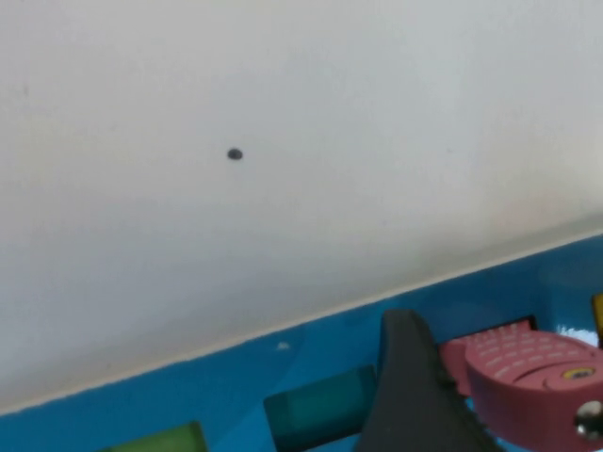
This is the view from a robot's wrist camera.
Taking depth into account, the blue board located at <282, 377> and the pink fish located at <528, 377> are 53 millimeters apart.
Looking at the pink fish located at <528, 377> and pixel <125, 100>, what sits nearer the lens is the pink fish located at <528, 377>.
Relative to the camera, the blue board located at <282, 377> sits at a depth of 128 millimeters.
The distance between the camera and pixel <355, 137> comes out to 135 millimeters.
